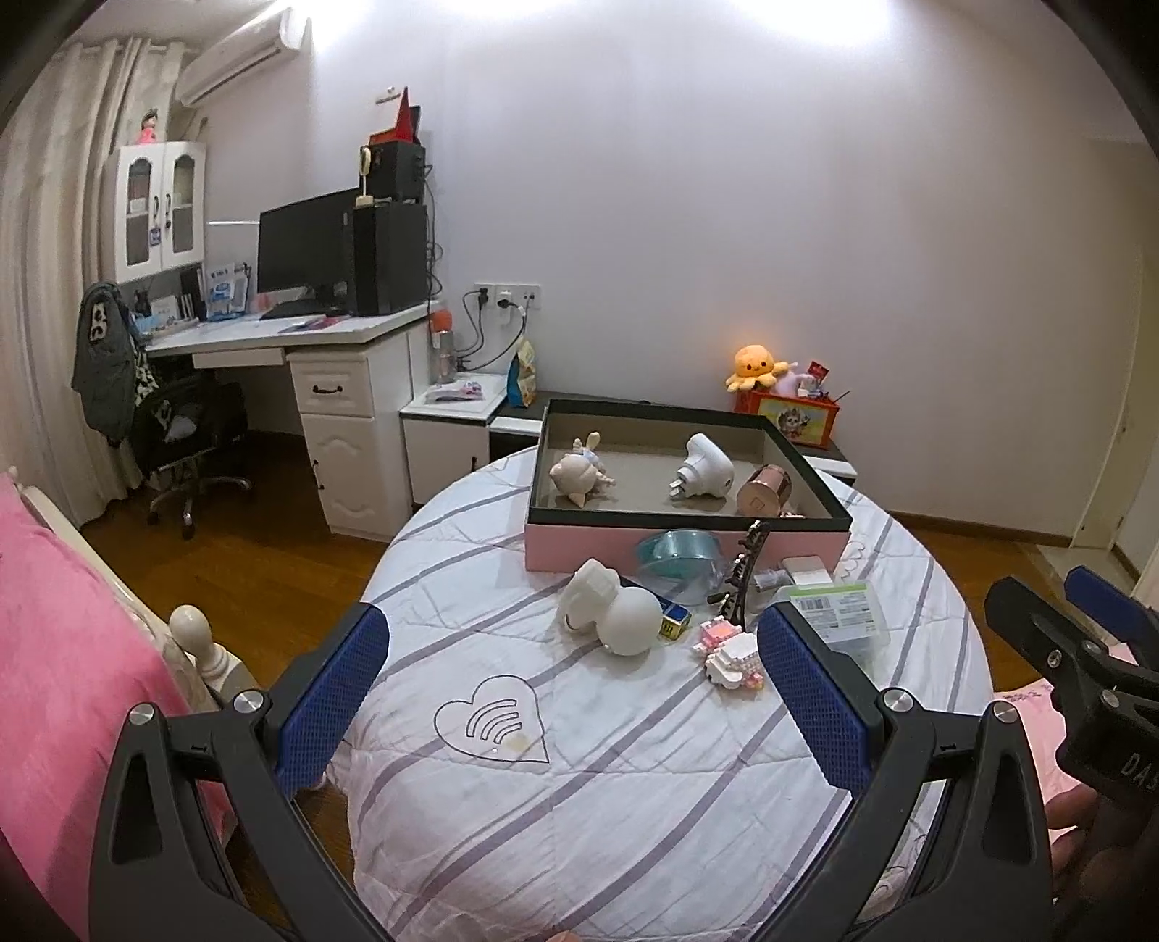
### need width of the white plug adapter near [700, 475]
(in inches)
Approximately 2 inches.

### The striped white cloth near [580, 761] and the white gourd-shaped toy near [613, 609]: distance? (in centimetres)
Approximately 10 centimetres.

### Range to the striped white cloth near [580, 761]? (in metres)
Approximately 0.21 metres.

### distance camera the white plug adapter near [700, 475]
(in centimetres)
Approximately 43 centimetres.

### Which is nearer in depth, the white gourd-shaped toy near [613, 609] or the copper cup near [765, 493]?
The white gourd-shaped toy.

